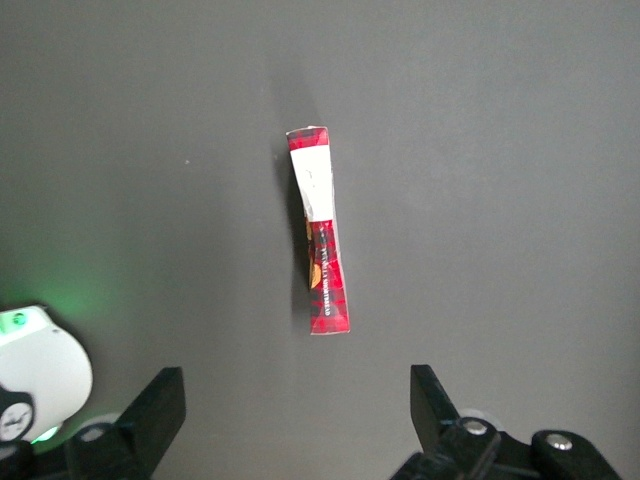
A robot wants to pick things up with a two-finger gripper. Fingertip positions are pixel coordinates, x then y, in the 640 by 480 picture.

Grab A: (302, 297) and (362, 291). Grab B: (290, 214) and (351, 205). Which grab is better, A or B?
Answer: B

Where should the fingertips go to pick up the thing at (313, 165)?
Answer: [[297, 234], [344, 228]]

